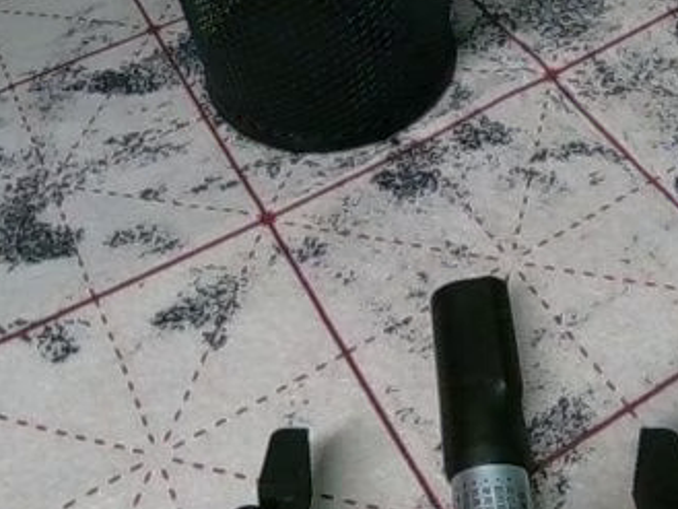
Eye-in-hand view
The point at (343, 153) is how far from the camera (centimetres)? Round it. Leave out the unit.

25

Measure how far the point at (209, 229) and the point at (361, 17) are from each other. Answer in centimetres. Round it. Leave out the unit.

7

Say the depth of the point at (202, 223). Answer in centimetres. Round it. Leave out the unit.

24

From the camera, how far is the point at (34, 464) (centimetres)? Round it. Leave out the unit.

21

Find out if the point at (161, 252) is farther than 13 centimeters from the camera
Write 1 for yes and 0 for no.

1

Find the depth of the point at (361, 17). Answer in centimetres. Round it. Leave out the unit.

21

Please give distance of the point at (571, 266) from the point at (34, 464). Answer in centimetres. Round it. Leave out the unit.

14

what depth is the point at (209, 229) at
Answer in centimetres. Round it. Leave out the unit.

24

